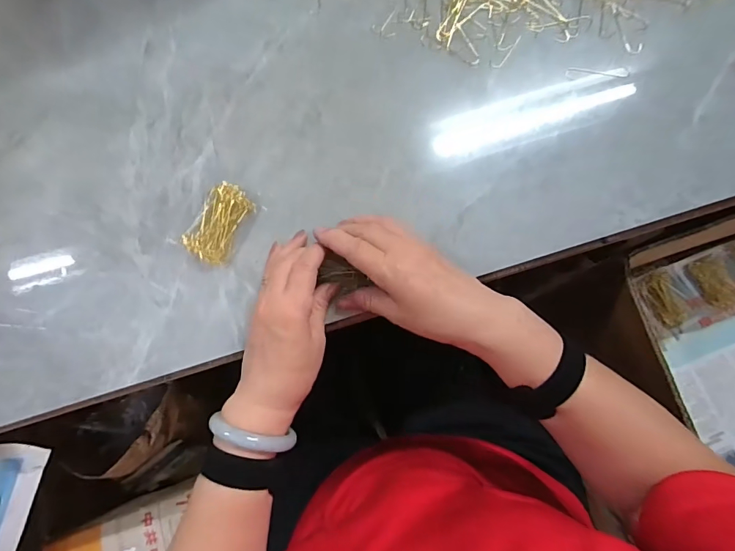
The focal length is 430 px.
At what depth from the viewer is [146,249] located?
0.398 m

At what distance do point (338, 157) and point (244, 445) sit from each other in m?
0.266

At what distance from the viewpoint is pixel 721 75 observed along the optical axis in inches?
16.77

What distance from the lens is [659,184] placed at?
15.70 inches

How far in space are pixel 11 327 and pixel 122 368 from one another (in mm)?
115

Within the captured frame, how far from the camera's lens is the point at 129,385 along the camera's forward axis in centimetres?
36.9

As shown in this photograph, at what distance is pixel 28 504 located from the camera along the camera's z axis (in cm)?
43.6

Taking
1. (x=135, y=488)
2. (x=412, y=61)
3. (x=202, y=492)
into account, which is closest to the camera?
(x=202, y=492)

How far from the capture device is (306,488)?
57.3cm

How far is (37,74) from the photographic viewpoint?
0.447 meters

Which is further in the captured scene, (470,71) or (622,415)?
(470,71)

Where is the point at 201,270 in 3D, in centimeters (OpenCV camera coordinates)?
(-15.1, -0.4, 39.0)

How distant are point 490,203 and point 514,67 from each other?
152 mm

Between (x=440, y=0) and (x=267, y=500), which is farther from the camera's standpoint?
(x=440, y=0)

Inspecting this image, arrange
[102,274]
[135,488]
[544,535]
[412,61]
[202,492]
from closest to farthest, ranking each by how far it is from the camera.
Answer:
[544,535] → [202,492] → [102,274] → [412,61] → [135,488]

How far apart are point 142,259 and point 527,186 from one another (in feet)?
1.193

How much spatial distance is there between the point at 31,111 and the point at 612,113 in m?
0.578

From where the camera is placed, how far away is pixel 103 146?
0.427m

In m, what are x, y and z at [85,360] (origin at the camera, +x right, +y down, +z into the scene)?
(-0.249, 0.075, 0.379)

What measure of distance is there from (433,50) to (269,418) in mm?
383

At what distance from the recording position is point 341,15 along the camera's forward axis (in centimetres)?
45.2

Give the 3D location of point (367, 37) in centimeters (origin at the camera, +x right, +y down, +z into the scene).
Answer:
(0.0, -24.7, 44.5)

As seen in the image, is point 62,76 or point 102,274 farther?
point 62,76
